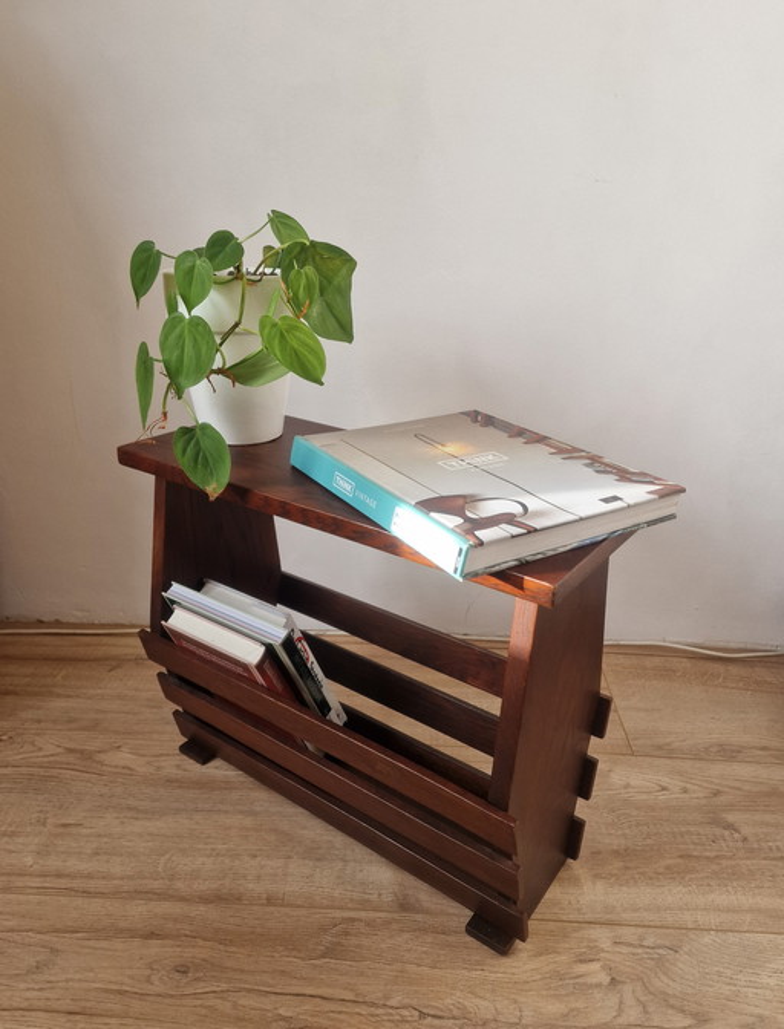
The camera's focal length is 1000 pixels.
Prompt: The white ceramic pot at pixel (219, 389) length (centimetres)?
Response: My estimate is 14.4 cm.

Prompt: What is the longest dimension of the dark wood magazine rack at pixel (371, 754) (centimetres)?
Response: About 53.5 cm, I think.

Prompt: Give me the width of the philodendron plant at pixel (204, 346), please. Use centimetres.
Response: Best guess: 18.3 cm.

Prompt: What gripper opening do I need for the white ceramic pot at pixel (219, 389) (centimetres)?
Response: Roughly 9.0 cm.

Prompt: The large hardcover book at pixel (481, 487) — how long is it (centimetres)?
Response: Estimated 30.0 cm.

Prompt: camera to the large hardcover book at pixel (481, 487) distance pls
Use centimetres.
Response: I'd say 76.5 cm.

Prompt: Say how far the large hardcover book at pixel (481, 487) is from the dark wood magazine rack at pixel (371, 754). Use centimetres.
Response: Best guess: 25.3 cm.

